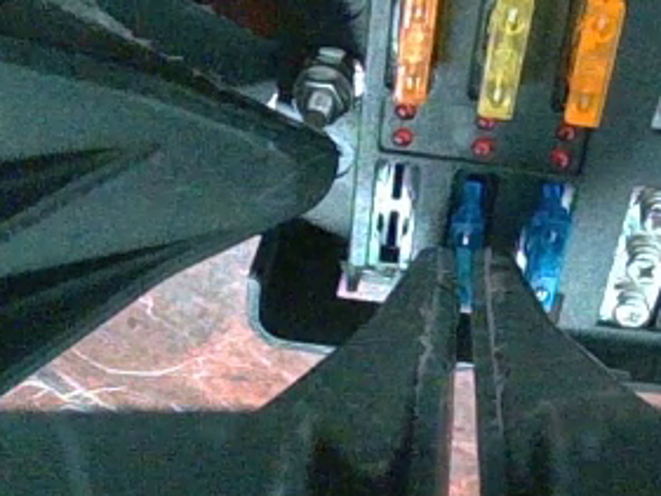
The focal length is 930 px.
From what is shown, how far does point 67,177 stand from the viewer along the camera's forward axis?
4.63 inches

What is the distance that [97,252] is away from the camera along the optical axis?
13.2cm

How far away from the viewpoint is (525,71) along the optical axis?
0.132 metres

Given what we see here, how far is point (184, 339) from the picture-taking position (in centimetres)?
21.4

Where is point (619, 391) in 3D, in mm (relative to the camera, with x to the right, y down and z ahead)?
(27, 13, 85)

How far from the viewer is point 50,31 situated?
0.102 meters

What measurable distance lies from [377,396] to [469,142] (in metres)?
0.066

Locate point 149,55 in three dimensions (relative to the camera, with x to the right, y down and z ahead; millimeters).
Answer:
(-22, -24, 116)

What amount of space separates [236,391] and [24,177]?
0.115 m

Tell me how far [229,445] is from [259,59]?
0.126 metres

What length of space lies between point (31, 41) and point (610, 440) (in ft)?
0.265

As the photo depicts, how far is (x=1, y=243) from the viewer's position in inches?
4.57

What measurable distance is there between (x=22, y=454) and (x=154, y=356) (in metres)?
0.185

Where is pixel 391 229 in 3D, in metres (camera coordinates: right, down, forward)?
(0.011, -0.003, 0.156)

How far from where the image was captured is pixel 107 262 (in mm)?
135

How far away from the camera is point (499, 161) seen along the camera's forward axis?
143mm

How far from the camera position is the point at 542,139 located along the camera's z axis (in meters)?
0.139

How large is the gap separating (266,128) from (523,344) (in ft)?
0.169
